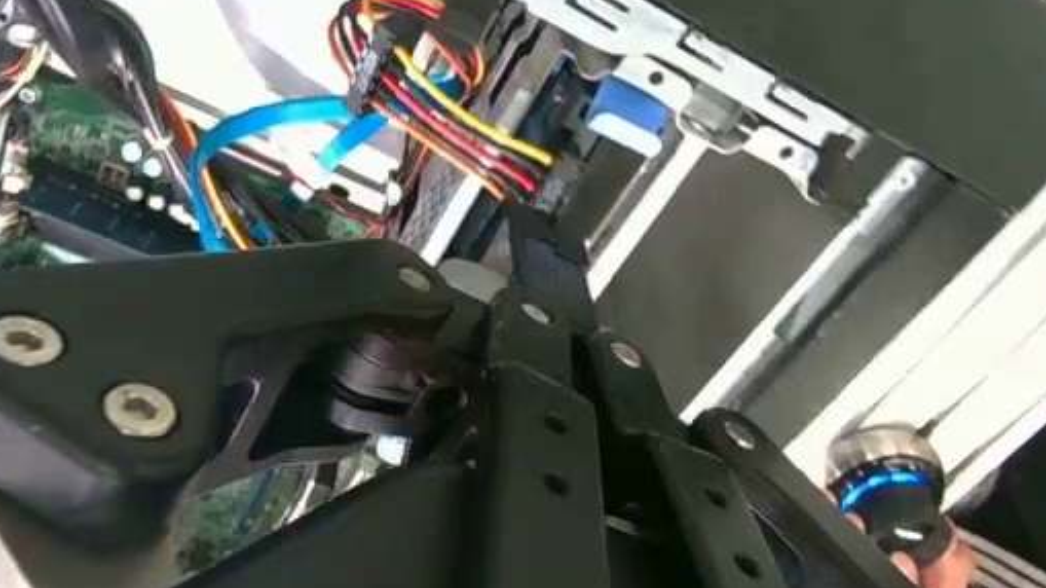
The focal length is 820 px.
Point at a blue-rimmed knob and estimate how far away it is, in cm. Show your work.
Pixel: (886, 478)
Endpoints: (876, 426), (897, 549)
Apparent size = √((897 − 876)² + (549 − 426)²) = 125 px
True size ≈ 6.5 cm
Depth = focal length × true size ÷ apparent size = 820 × 6.5 ÷ 125 = 42.6 cm
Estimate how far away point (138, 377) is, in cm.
7.4
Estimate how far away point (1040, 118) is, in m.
0.163
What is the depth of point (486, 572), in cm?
6.8
